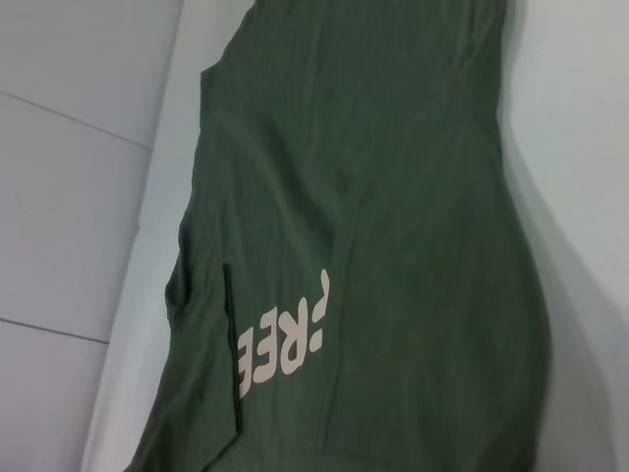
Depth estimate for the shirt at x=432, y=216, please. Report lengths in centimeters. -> 30.4 centimetres
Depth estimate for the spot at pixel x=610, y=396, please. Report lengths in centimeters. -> 20.8 centimetres
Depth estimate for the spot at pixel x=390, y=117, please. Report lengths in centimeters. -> 37.7 centimetres
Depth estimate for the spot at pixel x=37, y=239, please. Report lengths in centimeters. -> 99.6 centimetres
